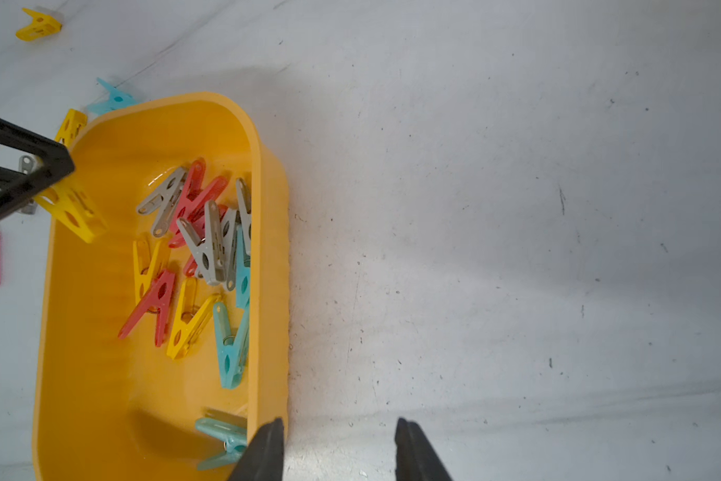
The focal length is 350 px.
Which way to the grey clip at (x=162, y=199) from the tool tip, left or right? left
how much further forward from the gripper tips to the grey clip at (x=162, y=199)
Use inches. 8.0
